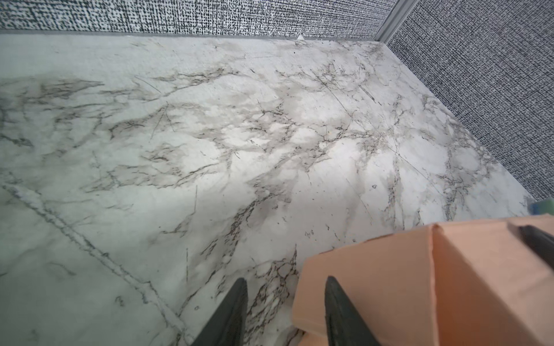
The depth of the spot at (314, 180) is 21.9 centimeters.
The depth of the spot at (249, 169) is 19.3 centimeters.
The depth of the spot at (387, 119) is 35.5 centimeters.
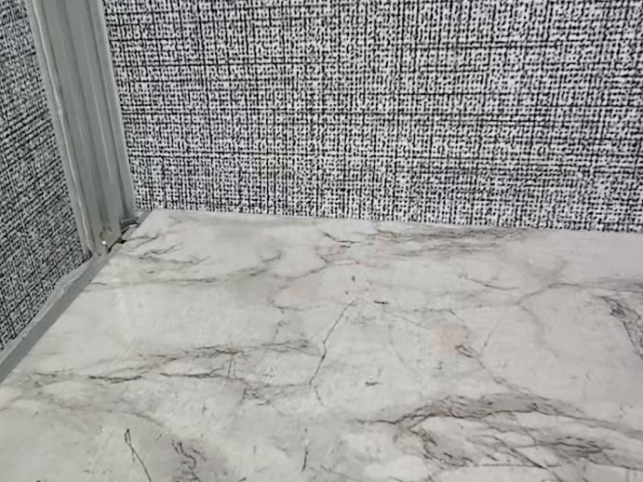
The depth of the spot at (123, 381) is 33.0 centimeters.
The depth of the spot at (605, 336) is 36.3 centimeters.
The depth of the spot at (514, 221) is 51.8 centimeters.
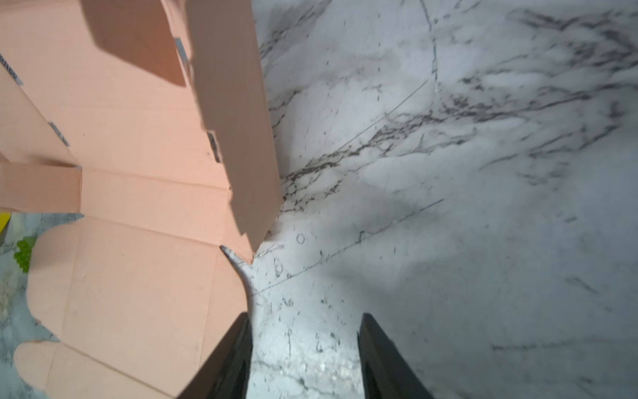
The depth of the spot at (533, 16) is 10.1 centimeters.
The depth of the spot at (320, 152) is 13.7 centimeters.
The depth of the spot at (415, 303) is 10.9 centimeters.
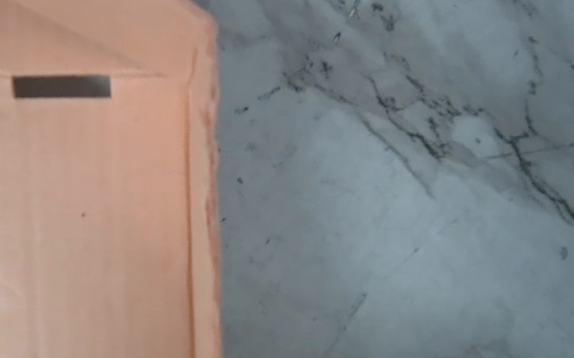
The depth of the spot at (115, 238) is 10.4 centimeters.
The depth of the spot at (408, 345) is 12.6 centimeters.
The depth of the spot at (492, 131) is 14.3 centimeters.
